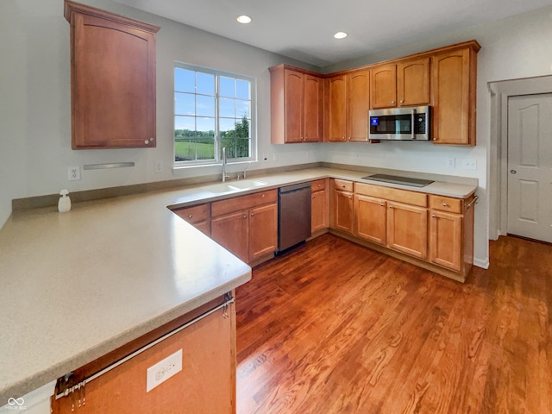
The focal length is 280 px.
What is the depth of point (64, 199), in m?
2.036
